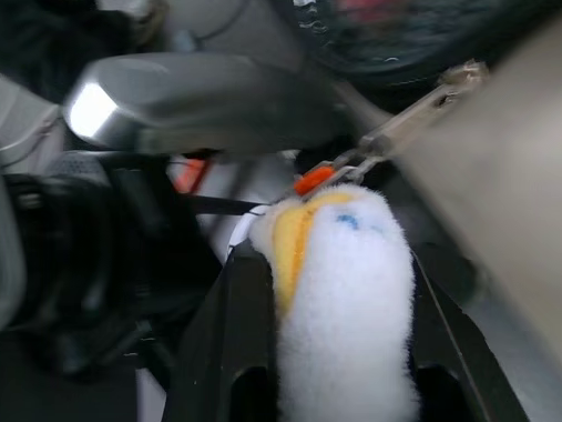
Estimate how far from the lens the white fluffy charm @ (340, 311) is.
That's 6.4cm.
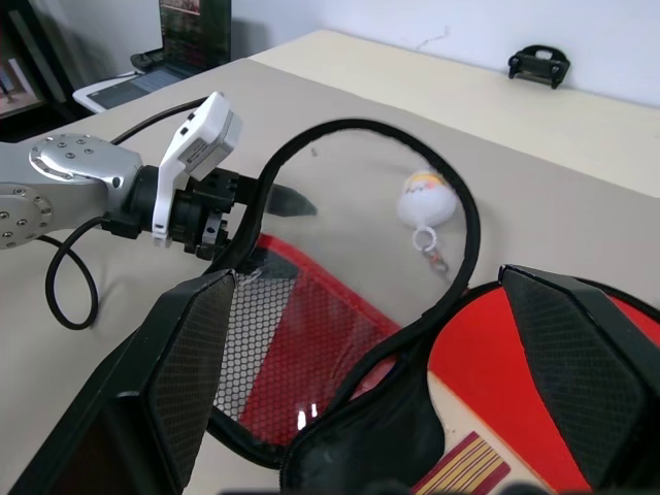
Estimate how far from the lens the small white ball charm @ (429, 204) is.
That's 34.9cm.
